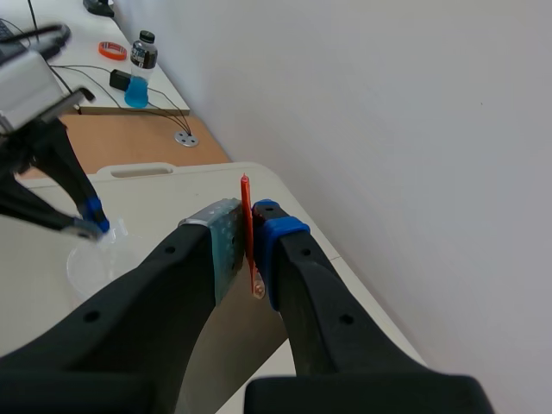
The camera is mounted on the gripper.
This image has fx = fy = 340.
<question>Depth reading at the bottle at <140, 70>? In cm, please. Answer in a sentence.</question>
<answer>The range from the camera to the bottle at <140, 70> is 97.8 cm.</answer>
<question>Give me the range from the camera to pixel <325, 280>. In cm, please. Answer in a sentence.</question>
<answer>The estimated depth of pixel <325, 280> from the camera is 7.7 cm.</answer>
<question>Range to pixel <32, 126>? In cm, please. Answer in a sentence.</question>
<answer>In this image, the depth of pixel <32, 126> is roughly 21.9 cm.</answer>
<question>For pixel <315, 41> and pixel <443, 276>, how much farther from the camera is the first? In cm, please. Answer in a sentence.</question>
<answer>Seen from the camera, pixel <315, 41> lies further off than pixel <443, 276> by about 10.9 cm.</answer>
<question>Estimate the distance that separates pixel <315, 41> and the bottle at <140, 70>. In cm, please. Answer in a sentence.</question>
<answer>A string stretched from pixel <315, 41> to the bottle at <140, 70> would measure 53.9 cm.</answer>
<question>Find the distance between pixel <378, 177> and the camera. In cm, please. Tell me briefly.</question>
<answer>The scene depth at pixel <378, 177> is 70.5 cm.</answer>
